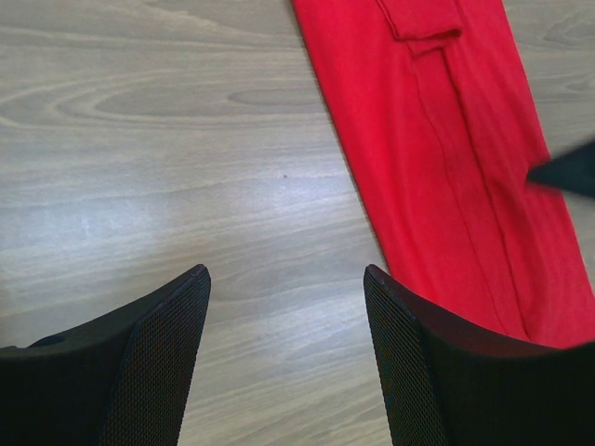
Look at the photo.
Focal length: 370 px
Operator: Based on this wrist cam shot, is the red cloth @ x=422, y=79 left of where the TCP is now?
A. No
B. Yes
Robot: A
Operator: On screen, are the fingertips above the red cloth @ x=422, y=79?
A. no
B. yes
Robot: A
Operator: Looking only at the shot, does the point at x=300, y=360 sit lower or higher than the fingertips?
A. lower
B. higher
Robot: A
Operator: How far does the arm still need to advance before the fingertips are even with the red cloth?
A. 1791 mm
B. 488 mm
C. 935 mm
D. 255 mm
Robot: D
